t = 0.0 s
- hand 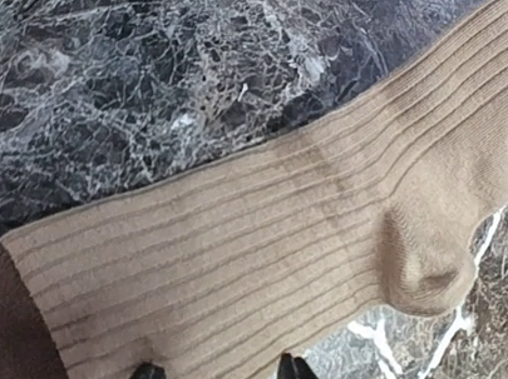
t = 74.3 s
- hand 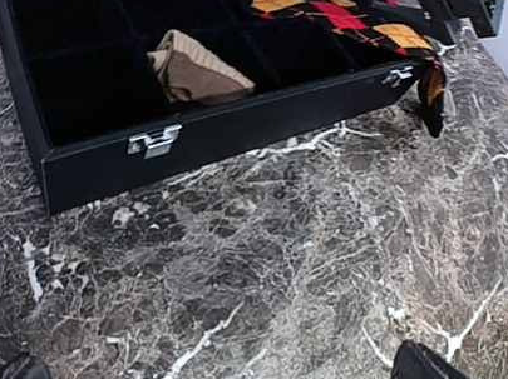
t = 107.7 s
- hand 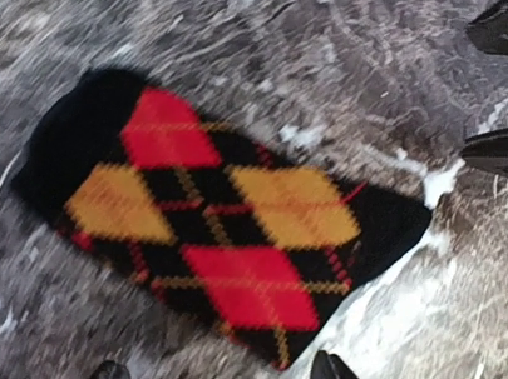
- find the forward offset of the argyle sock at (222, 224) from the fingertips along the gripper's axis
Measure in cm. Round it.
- about 8 cm
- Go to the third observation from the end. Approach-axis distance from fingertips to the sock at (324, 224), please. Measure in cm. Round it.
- about 7 cm
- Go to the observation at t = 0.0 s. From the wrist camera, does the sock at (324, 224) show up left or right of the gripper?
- right
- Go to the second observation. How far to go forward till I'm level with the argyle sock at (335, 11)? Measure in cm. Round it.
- about 33 cm
